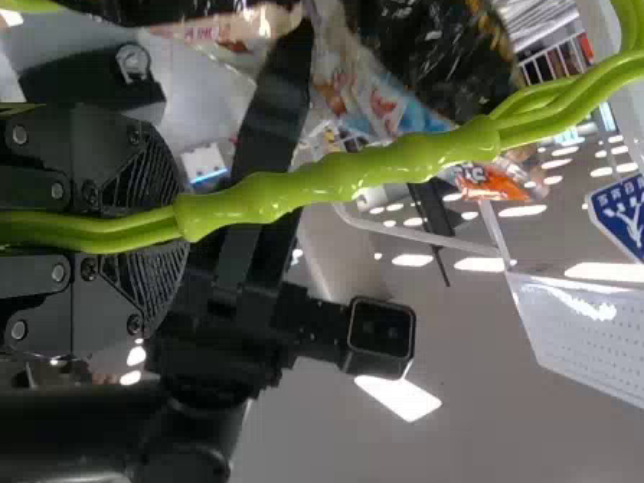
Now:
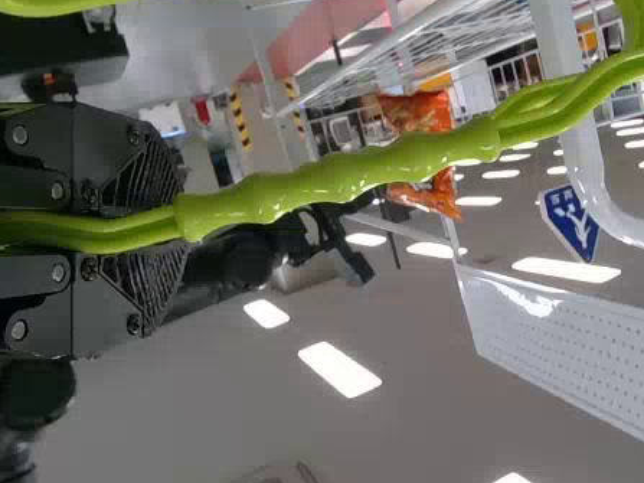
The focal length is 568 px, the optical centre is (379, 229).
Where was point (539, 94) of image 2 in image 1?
moved
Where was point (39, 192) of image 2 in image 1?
on the gripper
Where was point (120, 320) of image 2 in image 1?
on the gripper
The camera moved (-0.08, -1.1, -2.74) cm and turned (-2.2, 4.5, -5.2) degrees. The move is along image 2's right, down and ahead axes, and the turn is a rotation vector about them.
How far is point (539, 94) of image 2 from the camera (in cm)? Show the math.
In image 1: it moved, so can't triangulate
Estimated depth ≈ 16.8 cm
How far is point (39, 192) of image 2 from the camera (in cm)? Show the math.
In image 1: it moves with the camera, so can't triangulate
Estimated depth ≈ 14.4 cm
